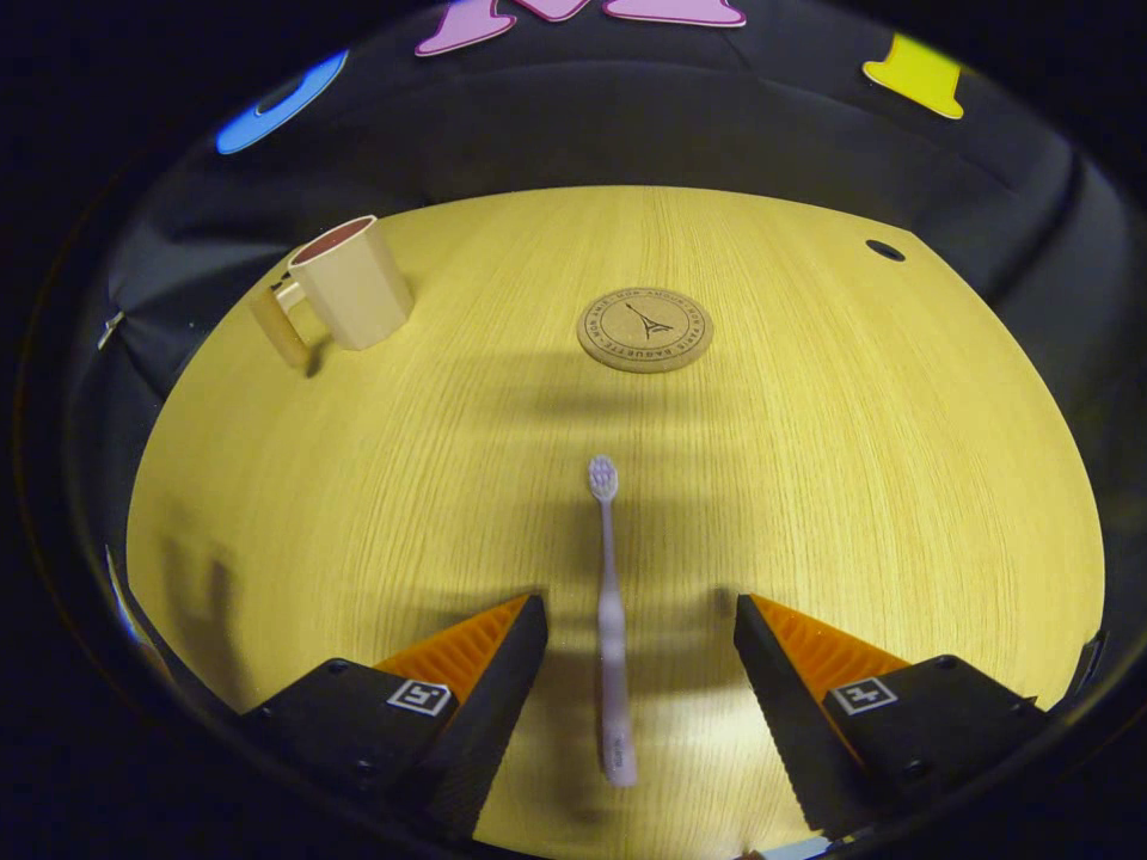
The side of the image the cup @ x=345, y=272 must move toward to reach the toothbrush @ x=601, y=470 is the right.
Left/right direction to push the round tan coaster @ x=643, y=330 to the cup @ x=345, y=272: left.
Toward the toothbrush @ x=601, y=470, the cup @ x=345, y=272 must move in the image in this vertical direction: down.
In image terms, the vertical direction the toothbrush @ x=601, y=470 must move to reach the round tan coaster @ x=643, y=330 is up.
